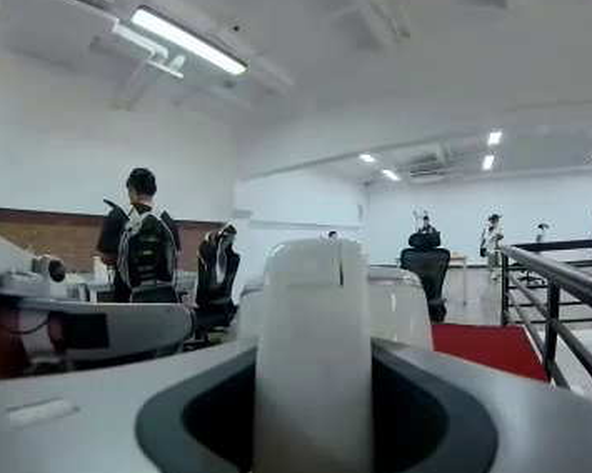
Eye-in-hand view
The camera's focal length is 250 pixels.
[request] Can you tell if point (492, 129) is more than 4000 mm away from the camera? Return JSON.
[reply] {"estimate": false}
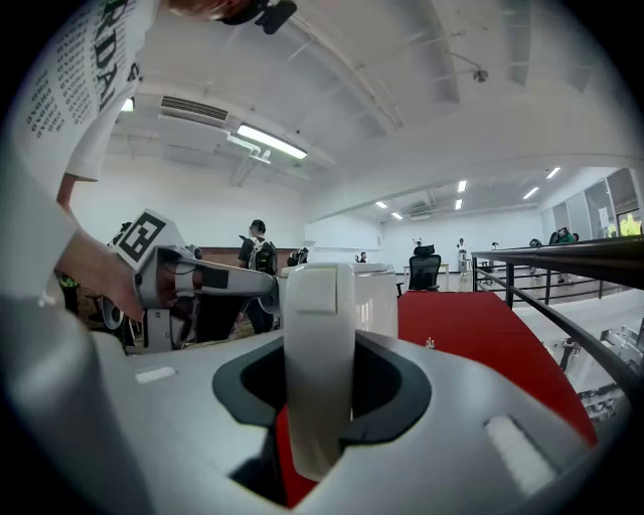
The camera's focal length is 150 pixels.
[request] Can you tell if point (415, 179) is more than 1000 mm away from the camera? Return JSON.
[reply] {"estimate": true}
